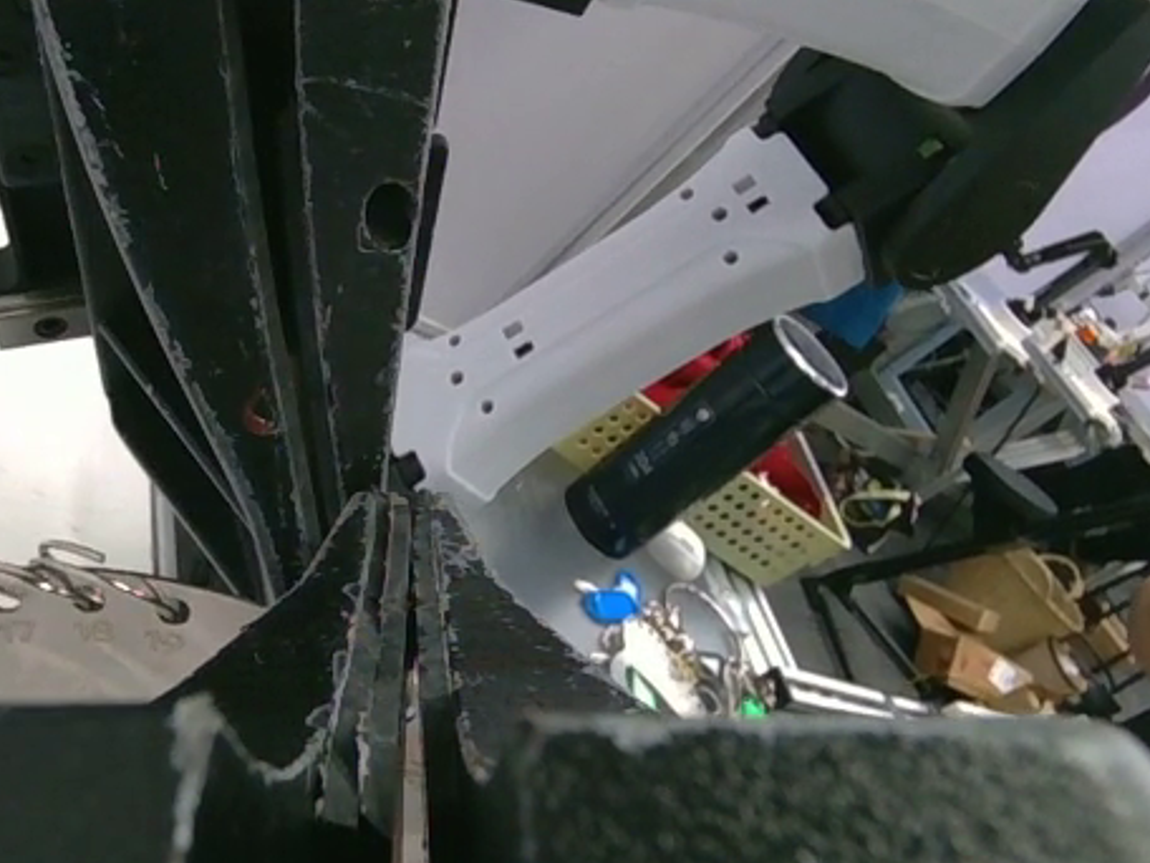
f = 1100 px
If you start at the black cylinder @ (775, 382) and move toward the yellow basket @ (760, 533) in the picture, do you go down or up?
down
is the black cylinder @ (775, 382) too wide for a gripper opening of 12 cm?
No.
